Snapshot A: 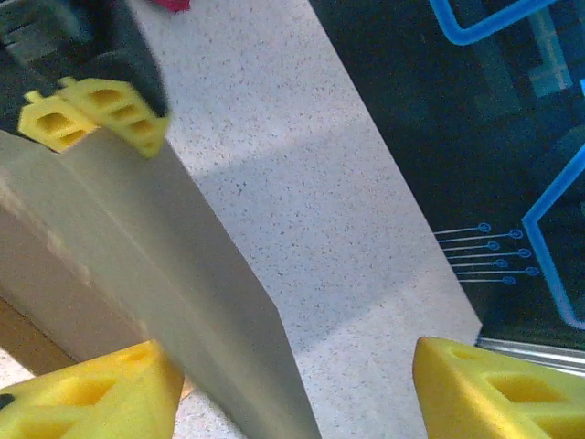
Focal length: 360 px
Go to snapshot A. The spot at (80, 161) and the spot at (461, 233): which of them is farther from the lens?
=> The spot at (461, 233).
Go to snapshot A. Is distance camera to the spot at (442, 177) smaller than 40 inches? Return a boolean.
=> True
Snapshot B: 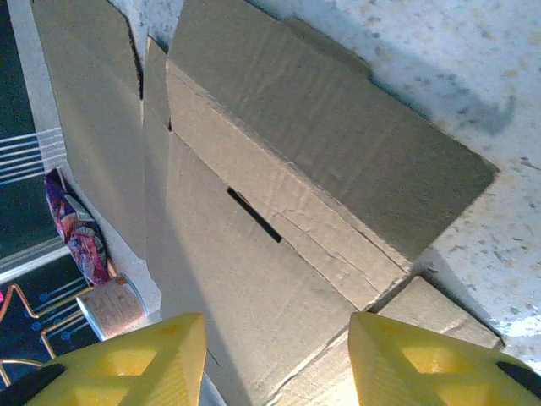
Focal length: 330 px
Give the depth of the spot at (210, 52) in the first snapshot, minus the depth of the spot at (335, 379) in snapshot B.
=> 7.7 inches.
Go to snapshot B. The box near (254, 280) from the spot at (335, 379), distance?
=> 2.9 inches.
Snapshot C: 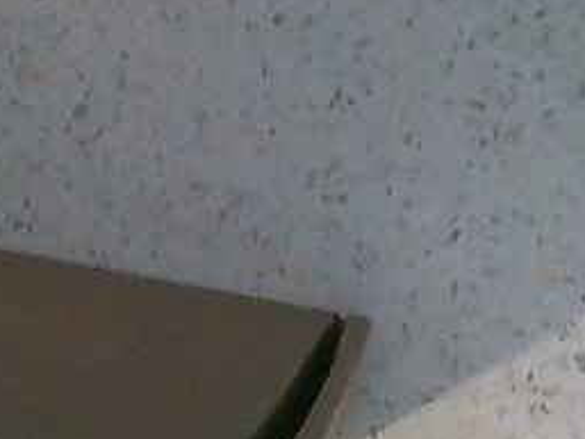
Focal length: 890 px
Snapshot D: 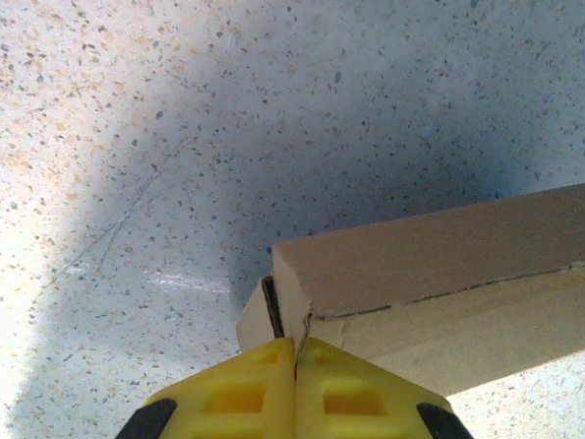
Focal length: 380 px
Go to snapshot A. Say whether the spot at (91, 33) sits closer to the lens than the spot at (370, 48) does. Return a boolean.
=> True
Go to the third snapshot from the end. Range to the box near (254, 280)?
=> 8.1 inches.
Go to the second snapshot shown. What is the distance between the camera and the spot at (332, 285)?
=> 6.1 inches.
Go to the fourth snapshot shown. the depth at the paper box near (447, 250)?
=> 4.1 inches.
